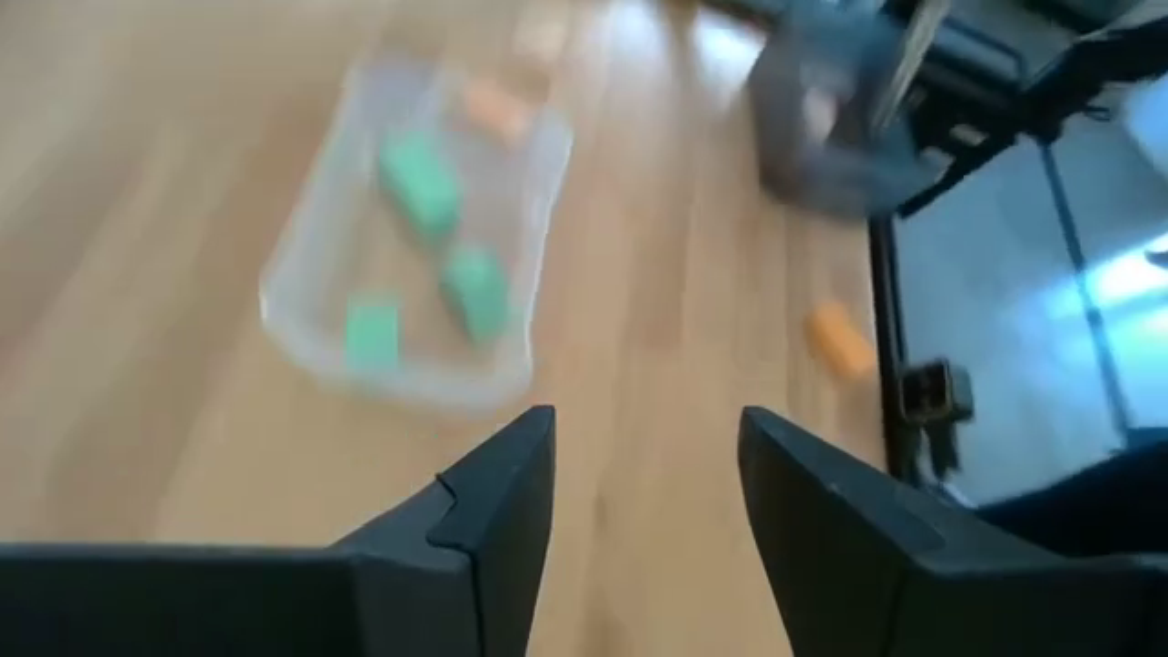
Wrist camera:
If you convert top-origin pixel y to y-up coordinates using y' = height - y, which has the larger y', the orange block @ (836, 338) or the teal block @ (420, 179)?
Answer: the teal block
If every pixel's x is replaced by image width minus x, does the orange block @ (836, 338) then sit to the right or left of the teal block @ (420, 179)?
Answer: left
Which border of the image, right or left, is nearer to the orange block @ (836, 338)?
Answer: right
